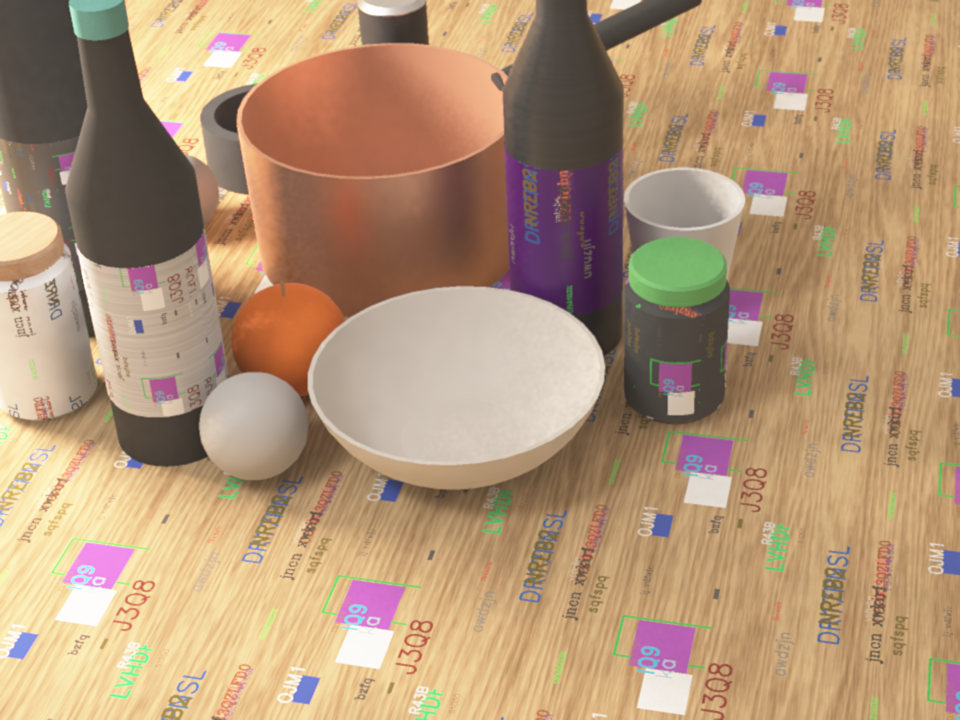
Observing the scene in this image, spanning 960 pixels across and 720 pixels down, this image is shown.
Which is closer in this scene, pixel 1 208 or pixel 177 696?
pixel 177 696

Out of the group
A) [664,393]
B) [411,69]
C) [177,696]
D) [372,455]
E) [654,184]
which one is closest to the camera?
[177,696]

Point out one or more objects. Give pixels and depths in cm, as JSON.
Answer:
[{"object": "bowl", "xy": [456, 385], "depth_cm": 115.1}, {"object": "jar", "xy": [676, 330], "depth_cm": 106.7}]

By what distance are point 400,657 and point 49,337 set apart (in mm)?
325

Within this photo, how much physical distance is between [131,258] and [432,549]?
244mm

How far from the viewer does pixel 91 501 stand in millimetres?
1082

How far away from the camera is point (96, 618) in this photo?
99.9cm

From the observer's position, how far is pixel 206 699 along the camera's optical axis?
3.102 feet

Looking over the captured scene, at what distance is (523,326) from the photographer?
114.7 cm

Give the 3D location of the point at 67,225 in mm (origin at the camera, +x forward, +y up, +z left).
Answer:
(1169, 90, 275)

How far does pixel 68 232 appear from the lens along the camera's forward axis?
46.17 inches

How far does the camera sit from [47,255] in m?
1.086

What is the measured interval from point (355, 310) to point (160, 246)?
235mm

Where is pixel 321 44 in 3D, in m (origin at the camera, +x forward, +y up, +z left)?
(1.580, 0.285, 0.143)

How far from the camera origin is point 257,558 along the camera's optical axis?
1034 millimetres

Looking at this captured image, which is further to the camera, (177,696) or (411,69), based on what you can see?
(411,69)

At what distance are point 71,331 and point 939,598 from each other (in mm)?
559

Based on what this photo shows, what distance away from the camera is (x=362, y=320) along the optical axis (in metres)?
1.135
